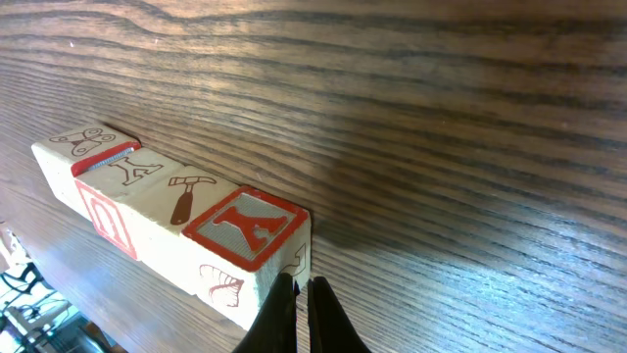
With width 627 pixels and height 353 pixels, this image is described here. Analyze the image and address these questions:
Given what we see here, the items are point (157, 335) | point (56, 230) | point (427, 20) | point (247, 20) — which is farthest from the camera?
point (56, 230)

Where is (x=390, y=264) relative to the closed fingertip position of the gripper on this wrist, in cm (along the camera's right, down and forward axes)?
(2.4, -0.8, 0.0)

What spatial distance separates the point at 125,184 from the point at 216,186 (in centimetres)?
3.3

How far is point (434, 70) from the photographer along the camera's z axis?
64 millimetres

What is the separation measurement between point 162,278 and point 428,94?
21.0cm

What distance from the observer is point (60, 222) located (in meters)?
0.290

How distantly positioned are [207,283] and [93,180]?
6.0 centimetres

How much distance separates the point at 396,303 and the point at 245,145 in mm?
71

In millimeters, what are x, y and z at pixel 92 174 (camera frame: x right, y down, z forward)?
(-82, 0, 119)

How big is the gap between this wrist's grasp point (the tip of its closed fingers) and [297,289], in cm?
1.5

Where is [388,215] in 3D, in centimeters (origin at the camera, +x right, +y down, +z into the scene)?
(2.1, 1.1, 8.7)

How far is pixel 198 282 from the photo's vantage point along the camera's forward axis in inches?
3.96

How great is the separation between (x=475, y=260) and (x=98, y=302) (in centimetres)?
43.8

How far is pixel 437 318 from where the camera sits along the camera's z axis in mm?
95

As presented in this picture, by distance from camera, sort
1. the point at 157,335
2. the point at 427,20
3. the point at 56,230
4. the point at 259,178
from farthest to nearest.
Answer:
the point at 56,230, the point at 157,335, the point at 259,178, the point at 427,20

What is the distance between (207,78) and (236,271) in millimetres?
60

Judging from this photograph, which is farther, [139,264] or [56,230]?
[56,230]

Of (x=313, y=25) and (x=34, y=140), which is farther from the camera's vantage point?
(x=34, y=140)

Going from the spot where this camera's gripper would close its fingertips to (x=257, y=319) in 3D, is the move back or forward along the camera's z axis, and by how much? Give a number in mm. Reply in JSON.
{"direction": "back", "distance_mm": 28}

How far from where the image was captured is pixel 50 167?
12.9 cm

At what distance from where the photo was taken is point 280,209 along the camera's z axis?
10.3 cm

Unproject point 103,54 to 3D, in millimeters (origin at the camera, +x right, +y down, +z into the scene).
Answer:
(-83, -48, 126)

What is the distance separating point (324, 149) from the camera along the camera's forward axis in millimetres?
88

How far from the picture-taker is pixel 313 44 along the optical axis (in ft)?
0.248

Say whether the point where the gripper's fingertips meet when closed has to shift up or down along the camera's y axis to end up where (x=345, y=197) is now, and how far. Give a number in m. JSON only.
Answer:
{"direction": "up", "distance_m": 0.028}

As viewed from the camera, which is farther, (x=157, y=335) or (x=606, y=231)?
(x=157, y=335)

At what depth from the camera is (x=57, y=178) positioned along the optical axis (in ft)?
0.426
